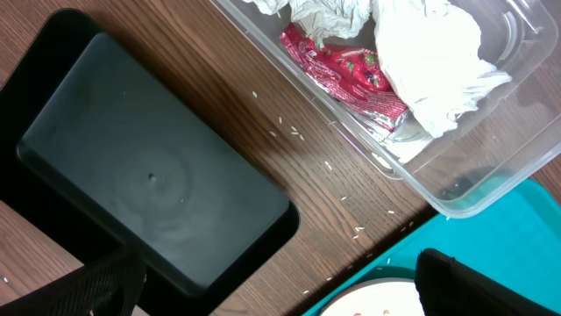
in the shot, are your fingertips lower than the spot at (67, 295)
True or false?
false

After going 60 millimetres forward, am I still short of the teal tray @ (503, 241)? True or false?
true

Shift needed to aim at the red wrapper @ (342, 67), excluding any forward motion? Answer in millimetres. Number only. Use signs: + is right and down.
(50, -37)

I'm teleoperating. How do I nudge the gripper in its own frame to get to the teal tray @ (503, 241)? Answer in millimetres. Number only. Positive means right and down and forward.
(229, 132, 152)

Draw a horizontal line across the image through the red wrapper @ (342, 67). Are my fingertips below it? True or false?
true

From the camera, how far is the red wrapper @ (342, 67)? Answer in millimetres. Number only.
232

